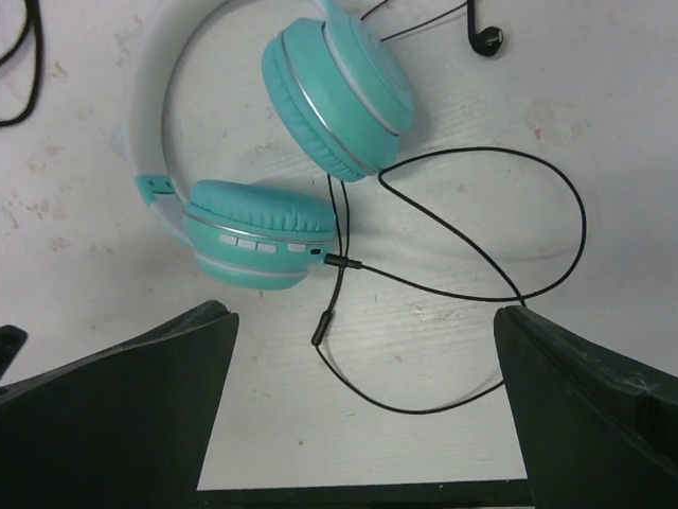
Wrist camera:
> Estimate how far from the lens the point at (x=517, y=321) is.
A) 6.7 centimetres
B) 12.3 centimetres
B) 12.3 centimetres
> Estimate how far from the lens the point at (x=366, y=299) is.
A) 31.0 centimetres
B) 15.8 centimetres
A) 31.0 centimetres
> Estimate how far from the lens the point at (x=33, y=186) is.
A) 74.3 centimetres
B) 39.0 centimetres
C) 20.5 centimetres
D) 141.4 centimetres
B) 39.0 centimetres
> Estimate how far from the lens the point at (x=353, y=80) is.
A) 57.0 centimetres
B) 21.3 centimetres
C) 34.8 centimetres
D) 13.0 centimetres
B) 21.3 centimetres
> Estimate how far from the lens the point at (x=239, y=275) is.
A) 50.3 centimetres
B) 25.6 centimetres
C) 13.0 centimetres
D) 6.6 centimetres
B) 25.6 centimetres
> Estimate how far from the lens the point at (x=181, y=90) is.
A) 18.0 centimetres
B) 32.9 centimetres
B) 32.9 centimetres
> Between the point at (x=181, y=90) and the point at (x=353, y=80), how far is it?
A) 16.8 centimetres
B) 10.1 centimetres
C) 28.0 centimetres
A) 16.8 centimetres
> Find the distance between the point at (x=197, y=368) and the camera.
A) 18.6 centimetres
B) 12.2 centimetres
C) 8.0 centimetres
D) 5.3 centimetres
B) 12.2 centimetres
